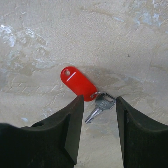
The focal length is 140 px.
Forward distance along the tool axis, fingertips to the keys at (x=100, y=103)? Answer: 0.7 cm
